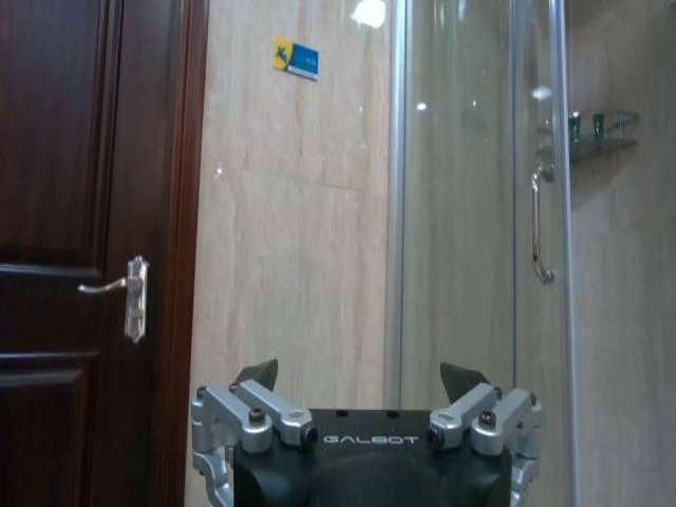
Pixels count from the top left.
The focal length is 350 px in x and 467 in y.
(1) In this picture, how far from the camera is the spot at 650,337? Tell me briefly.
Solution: Around 1111 millimetres.
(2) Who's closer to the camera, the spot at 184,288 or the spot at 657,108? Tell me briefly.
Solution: Should be the spot at 184,288.
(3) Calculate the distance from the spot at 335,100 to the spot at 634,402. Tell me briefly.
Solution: Roughly 1219 millimetres in a straight line.
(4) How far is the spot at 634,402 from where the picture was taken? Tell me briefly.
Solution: It's 1132 millimetres away.
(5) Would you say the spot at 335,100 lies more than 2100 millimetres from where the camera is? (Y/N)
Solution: N
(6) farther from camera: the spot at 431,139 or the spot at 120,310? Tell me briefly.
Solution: The spot at 431,139 is farther.
